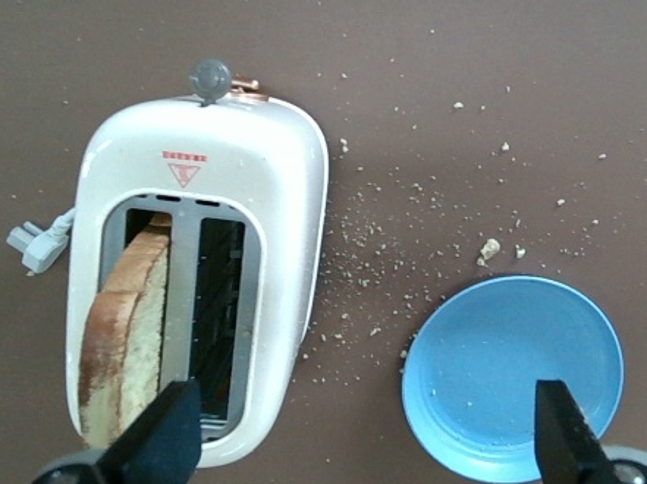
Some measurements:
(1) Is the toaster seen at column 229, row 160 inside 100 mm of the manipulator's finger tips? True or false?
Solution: False
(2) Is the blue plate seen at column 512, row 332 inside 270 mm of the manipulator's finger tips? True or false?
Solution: False
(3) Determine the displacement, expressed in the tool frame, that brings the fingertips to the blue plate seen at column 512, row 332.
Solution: Right by 106 mm; down by 106 mm; forward by 336 mm
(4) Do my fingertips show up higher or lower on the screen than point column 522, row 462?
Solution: Higher
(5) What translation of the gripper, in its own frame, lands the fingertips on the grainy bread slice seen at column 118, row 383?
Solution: Left by 122 mm; down by 40 mm; forward by 91 mm
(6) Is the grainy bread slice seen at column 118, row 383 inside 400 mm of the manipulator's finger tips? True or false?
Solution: True
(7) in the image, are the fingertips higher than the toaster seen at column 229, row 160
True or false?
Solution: False
